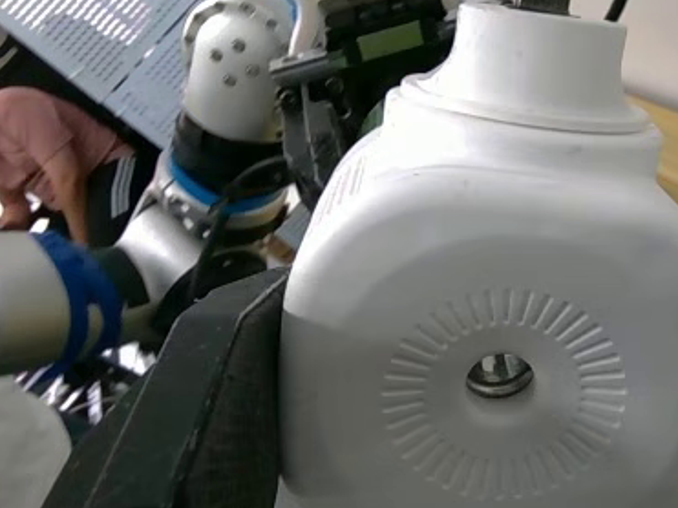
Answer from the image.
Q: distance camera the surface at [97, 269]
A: 368 millimetres
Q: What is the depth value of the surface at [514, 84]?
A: 82 millimetres
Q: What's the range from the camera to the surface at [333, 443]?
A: 91 millimetres
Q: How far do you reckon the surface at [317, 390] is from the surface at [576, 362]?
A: 31 millimetres
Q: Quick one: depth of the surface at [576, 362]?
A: 84 millimetres
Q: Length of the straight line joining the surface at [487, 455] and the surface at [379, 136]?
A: 44 millimetres
